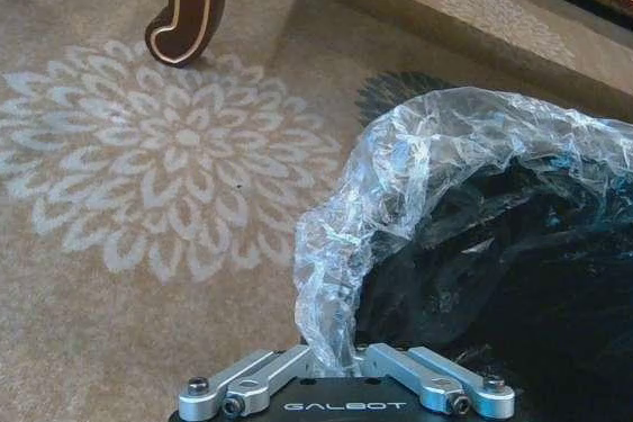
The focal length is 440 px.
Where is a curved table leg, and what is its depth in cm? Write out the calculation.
Location: (179, 34)
Opposite edges: (168, 4), (220, 21)
Size in the image = sqrt((220 - 168)^2 + (21 - 4)^2) = 55 px
Actual size ≈ 7.3 cm
Depth = focal length * actual size / size in the image = 440 * 7.3 / 55 = 58.4 cm
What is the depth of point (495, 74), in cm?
105.1
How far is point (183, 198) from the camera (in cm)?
54.2
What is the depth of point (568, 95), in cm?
112.6
